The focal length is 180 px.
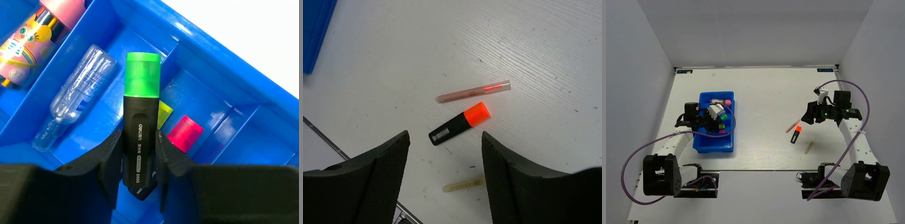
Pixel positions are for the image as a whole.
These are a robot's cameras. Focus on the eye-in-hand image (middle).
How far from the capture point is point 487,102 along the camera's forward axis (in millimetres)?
282

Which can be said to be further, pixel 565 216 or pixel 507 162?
pixel 507 162

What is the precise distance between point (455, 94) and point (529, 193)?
24.1 cm

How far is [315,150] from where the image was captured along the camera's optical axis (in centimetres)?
40.7

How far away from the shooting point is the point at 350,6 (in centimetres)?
35.7

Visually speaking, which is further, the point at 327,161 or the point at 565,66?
the point at 327,161

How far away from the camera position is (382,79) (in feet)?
1.12

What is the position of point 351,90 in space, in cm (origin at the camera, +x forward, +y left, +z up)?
(36.7, 20.5, 4.9)

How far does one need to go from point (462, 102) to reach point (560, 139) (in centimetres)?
15.1

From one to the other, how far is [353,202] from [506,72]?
254 millimetres

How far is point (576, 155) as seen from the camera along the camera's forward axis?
0.812ft

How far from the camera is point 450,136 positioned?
0.29 meters

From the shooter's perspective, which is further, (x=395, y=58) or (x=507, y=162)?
(x=395, y=58)

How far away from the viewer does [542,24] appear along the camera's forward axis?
0.829 feet

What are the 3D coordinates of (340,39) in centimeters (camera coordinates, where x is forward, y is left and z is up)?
(36.9, 23.0, 15.5)

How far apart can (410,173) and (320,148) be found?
0.23m

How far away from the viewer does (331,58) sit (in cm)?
37.9
